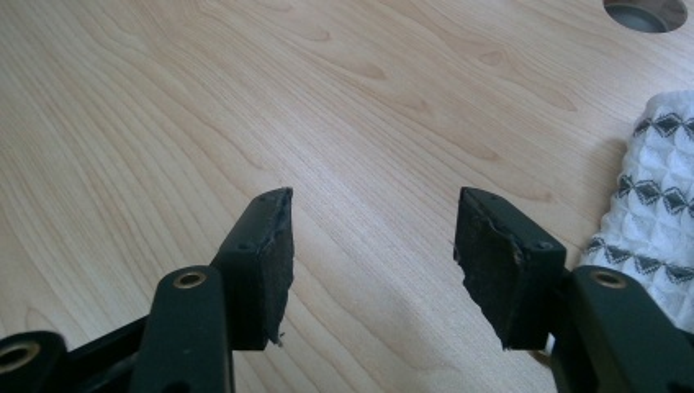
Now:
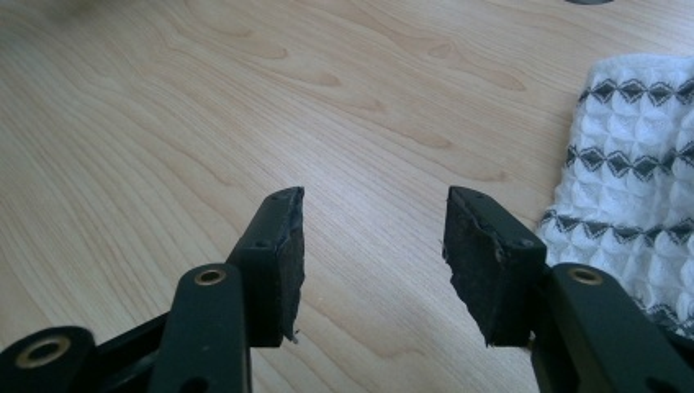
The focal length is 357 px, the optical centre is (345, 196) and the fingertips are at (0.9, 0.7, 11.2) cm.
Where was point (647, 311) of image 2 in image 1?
out of view
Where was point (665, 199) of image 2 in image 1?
out of view
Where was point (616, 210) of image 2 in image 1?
[667, 247]
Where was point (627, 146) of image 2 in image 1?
[685, 184]
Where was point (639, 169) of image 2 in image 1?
[693, 209]
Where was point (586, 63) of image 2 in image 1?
[640, 91]
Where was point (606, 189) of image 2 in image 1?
[659, 224]
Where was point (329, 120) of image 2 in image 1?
[372, 114]
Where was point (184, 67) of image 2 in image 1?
[216, 36]
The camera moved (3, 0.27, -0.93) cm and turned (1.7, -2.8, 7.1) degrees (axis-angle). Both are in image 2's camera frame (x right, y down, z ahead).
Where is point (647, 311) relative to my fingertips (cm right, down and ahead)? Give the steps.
Match in image 1: out of view, so can't triangulate
Depth ≈ 11.9 cm
Right of the camera = (x - centre x) · depth / focal length = (647 - 345) · 11.9 / 357 = 10.1 cm
Down from the camera = (y - centre y) · depth / focal length = (311 - 196) · 11.9 / 357 = 3.8 cm
Offset = (right, down, depth) - fingertips = (10.1, 3.8, 11.9) - (0.9, 0.7, 11.2) = (9.2, 3.1, 0.7) cm
If I closed now, would that point be between the fingertips? no
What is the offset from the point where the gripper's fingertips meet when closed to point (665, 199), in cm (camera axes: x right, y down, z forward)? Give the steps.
Match in image 1: out of view, so can't triangulate
Depth ≈ 14.2 cm
Right of the camera ≈ 12.9 cm
Down from the camera ≈ 0.1 cm
Offset = (right, down, depth) - fingertips = (12.9, 0.1, 14.2) - (0.9, 0.7, 11.2) = (12.0, -0.6, 3.0) cm
If I closed now, would that point be between the fingertips? no
